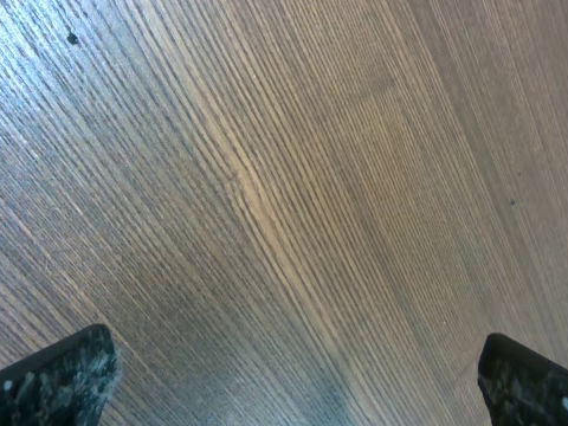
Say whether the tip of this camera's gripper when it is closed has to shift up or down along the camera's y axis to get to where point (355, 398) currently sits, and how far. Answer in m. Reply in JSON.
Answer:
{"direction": "down", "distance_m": 0.053}

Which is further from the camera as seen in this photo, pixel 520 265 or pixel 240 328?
pixel 520 265

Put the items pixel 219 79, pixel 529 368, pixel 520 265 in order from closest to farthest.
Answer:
pixel 529 368
pixel 219 79
pixel 520 265

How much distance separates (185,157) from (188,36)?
0.04m

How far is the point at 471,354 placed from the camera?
0.711 feet

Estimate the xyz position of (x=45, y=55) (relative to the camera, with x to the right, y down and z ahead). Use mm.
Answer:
(-72, -48, 118)

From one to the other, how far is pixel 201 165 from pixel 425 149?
11.8 centimetres

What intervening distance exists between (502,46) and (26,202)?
0.26 m

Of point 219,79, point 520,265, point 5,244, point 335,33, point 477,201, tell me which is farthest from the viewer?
point 520,265

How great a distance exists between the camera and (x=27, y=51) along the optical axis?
4.57 inches

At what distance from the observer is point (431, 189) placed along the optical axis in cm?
19.8

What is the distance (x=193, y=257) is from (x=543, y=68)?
0.26m

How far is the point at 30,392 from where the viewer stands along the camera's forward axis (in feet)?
0.23

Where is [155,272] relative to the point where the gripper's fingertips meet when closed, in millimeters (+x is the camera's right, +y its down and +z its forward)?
(-48, -13, 39)

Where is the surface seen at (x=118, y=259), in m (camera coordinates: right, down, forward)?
(-0.054, 0.015, 0.129)

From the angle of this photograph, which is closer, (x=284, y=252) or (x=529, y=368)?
(x=529, y=368)

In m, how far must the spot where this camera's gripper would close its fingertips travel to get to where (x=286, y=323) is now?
0.07

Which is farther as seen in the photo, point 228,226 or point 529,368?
point 228,226

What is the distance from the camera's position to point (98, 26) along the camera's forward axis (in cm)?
12.5

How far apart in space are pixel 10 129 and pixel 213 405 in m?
0.11

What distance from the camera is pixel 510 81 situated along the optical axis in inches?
9.05

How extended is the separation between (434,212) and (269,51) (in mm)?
117

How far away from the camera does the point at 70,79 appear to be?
121 mm

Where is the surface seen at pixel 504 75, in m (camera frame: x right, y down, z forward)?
(0.135, -0.084, 0.227)

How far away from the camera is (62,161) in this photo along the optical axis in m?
0.12

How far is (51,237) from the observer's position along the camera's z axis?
12.0 cm

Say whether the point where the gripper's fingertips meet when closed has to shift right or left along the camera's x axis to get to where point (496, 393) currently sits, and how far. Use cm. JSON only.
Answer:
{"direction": "right", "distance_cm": 4.6}
